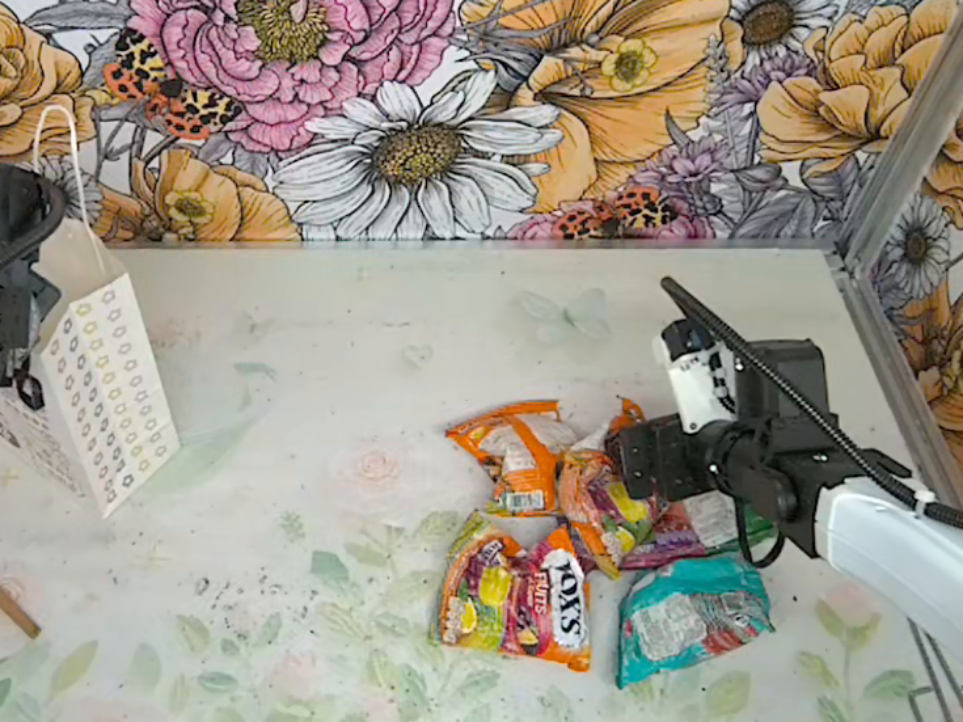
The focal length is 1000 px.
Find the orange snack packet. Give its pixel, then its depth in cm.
(523, 446), 98.0 cm
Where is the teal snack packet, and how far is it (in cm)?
(678, 613), 86.5 cm
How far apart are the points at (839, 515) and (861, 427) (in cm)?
50.7
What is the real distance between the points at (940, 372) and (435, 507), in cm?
60.8
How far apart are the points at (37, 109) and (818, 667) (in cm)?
98.2
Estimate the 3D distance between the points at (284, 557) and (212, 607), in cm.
8.4
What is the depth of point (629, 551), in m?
0.921
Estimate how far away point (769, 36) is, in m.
1.054
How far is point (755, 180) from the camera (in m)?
1.208
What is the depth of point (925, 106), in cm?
109.5
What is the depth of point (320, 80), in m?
1.090
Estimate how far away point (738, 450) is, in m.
0.773
